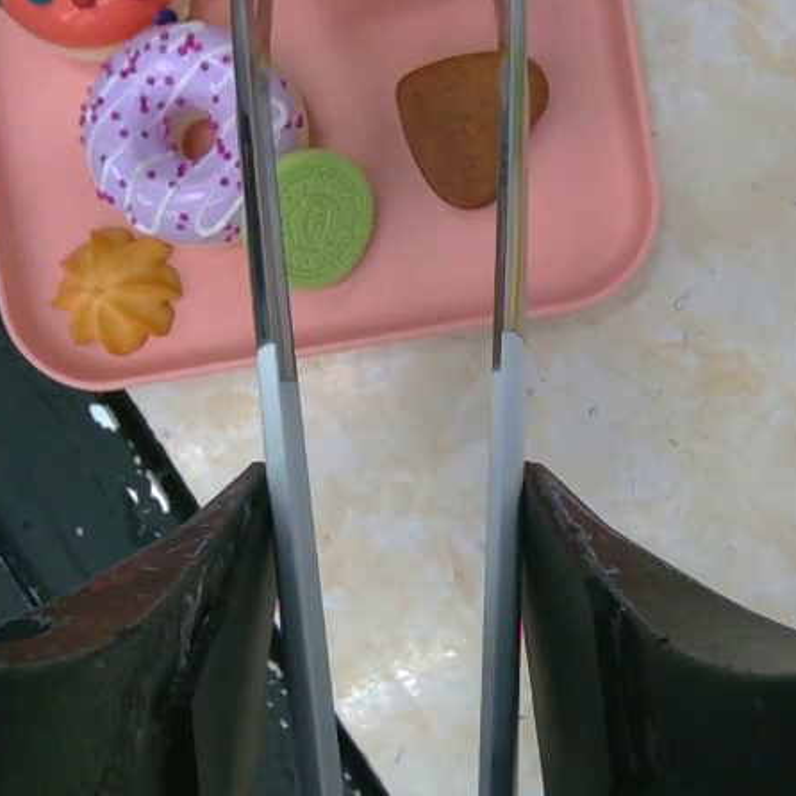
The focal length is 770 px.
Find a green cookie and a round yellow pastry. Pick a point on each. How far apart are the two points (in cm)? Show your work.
Green cookie: at (325, 188), depth ≈ 23.6 cm
Round yellow pastry: at (120, 286), depth ≈ 25.5 cm
Difference across the image ≈ 7.6 cm
Depth difference = 25.5 - 23.6 = 1.9 cm
Total distance = √(difference across the image² + depth difference²) = √(7.6² + 1.9²) = 7.8 cm
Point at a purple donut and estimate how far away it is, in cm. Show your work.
Pixel: (163, 86)
Opposite edges: (153, 28), (167, 238)
Size in the image = √((167 - 153)² + (238 - 28)²) = 210 px
True size ≈ 6.2 cm
Distance from the camera = focal length · true size / size in the image = 770 · 6.2 / 210 = 22.7 cm
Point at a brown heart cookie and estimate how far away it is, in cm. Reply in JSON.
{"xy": [447, 91], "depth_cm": 24.5}
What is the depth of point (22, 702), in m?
0.047
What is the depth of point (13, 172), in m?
0.262
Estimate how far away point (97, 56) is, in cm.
25.0
